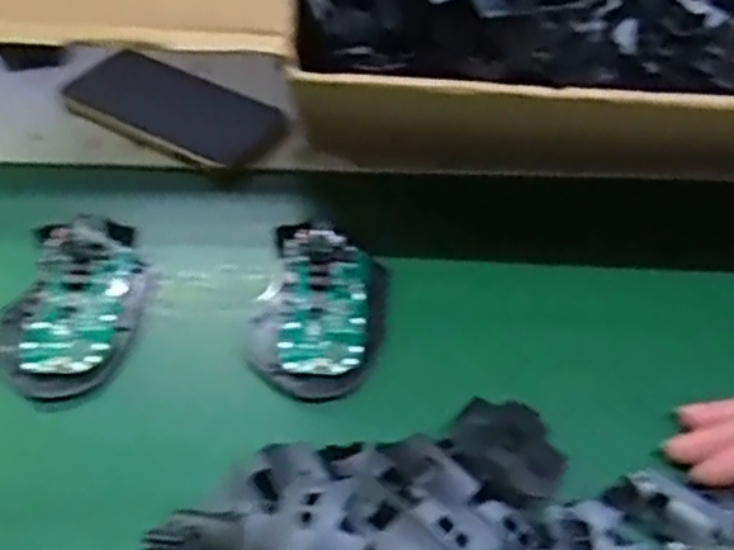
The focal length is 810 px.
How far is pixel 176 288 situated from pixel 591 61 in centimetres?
25.2

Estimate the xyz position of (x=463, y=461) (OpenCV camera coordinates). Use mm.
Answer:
(43, 84, 362)

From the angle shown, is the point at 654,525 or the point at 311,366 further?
the point at 311,366

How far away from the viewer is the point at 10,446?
0.39 metres

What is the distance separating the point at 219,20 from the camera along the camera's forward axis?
0.37 meters

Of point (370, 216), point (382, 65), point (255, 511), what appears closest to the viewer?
point (255, 511)

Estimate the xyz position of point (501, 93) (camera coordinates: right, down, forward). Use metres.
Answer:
(0.062, -0.084, 0.373)

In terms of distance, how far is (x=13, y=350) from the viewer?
1.358ft

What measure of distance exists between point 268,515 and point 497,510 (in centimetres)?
10.1

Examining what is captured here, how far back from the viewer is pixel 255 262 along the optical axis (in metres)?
0.47

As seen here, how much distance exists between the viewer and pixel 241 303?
454mm

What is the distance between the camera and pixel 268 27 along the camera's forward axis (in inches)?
14.28

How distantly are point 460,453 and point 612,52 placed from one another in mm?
216

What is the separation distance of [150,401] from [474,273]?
7.64 inches

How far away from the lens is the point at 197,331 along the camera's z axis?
44.2 cm

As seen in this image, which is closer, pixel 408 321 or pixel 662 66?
pixel 662 66

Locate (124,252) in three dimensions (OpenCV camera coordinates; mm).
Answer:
(-139, -13, 463)

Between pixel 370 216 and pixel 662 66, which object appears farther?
pixel 370 216

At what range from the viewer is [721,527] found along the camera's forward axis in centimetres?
35.5

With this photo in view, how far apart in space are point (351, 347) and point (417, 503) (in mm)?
101

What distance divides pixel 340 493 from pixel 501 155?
23.8 centimetres

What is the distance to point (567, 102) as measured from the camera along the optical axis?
37.5 cm

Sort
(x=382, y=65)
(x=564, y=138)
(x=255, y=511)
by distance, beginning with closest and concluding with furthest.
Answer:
(x=255, y=511) → (x=382, y=65) → (x=564, y=138)
